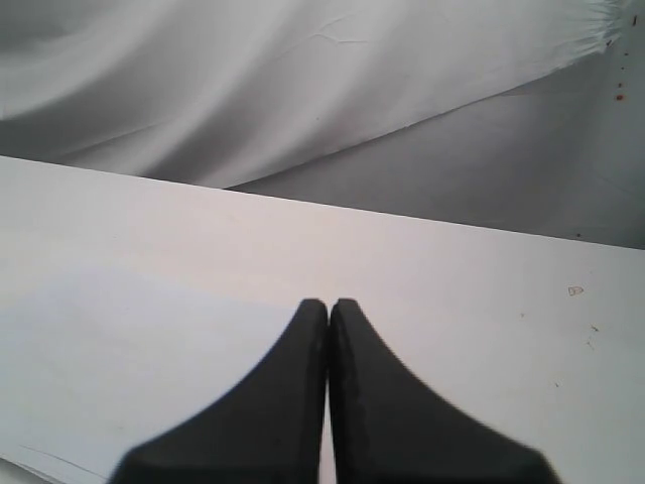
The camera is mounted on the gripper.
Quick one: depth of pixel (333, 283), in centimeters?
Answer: Roughly 57.3 cm
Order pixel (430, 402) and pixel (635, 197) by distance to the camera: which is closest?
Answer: Pixel (430, 402)
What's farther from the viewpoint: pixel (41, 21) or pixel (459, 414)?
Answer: Pixel (41, 21)
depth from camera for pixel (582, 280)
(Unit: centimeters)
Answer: Roughly 57.5 cm
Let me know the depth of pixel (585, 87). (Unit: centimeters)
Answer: Roughly 87.1 cm
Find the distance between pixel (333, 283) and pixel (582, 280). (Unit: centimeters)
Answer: Roughly 28.5 cm
